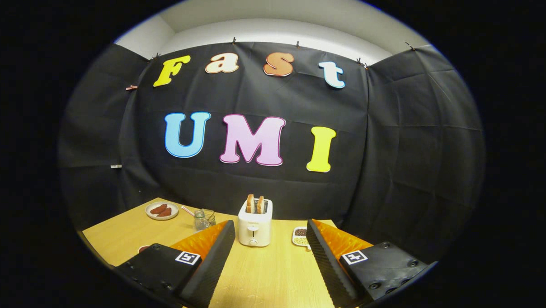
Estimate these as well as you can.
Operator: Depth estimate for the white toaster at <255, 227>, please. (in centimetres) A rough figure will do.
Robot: 45 cm
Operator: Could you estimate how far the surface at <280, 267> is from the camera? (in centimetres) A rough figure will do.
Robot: 36 cm
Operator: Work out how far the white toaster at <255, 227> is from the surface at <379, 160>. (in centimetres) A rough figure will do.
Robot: 89 cm
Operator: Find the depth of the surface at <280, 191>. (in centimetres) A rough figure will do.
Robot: 82 cm
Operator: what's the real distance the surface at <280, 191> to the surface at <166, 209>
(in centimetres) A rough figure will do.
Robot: 69 cm
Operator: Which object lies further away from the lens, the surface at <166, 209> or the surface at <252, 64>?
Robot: the surface at <252, 64>
